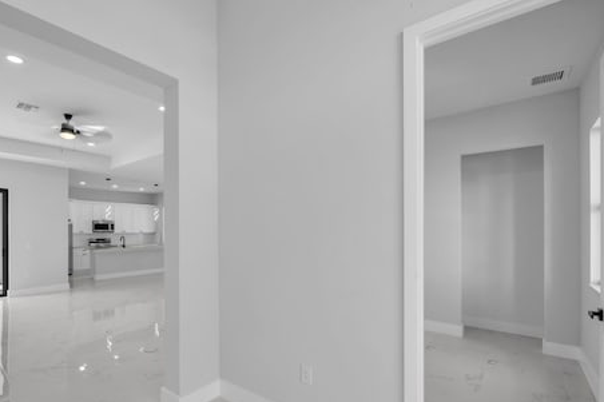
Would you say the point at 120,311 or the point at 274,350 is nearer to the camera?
the point at 274,350

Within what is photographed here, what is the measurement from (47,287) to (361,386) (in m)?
7.57

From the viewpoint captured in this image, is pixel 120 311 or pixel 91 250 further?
pixel 91 250

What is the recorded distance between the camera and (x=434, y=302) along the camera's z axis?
454 centimetres

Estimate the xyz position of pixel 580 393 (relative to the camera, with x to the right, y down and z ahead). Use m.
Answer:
(2.23, 1.60, 2.95)

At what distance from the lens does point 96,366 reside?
9.48ft

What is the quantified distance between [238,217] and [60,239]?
6.71 m

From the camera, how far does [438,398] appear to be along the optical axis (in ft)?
8.83

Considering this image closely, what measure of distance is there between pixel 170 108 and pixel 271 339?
1.84m

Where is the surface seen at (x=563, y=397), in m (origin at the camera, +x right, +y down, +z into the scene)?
(2.05, 1.60, 2.87)

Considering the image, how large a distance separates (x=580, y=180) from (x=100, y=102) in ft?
18.6

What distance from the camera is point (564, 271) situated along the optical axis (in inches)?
155

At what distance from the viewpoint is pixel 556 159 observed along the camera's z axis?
404 centimetres

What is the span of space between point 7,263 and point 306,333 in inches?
285

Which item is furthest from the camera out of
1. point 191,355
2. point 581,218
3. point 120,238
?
point 120,238

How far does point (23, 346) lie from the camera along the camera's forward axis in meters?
3.31

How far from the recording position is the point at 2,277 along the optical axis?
5972 millimetres

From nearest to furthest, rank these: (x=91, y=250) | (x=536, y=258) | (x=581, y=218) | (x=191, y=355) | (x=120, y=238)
1. (x=191, y=355)
2. (x=581, y=218)
3. (x=536, y=258)
4. (x=91, y=250)
5. (x=120, y=238)

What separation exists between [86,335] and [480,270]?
17.6 ft

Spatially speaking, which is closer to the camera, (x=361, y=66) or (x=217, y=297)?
(x=361, y=66)

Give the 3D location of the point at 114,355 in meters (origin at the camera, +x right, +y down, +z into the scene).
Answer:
(-2.04, 1.68, 3.18)

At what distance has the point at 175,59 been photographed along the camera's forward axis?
236 centimetres

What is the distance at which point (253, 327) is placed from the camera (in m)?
2.33
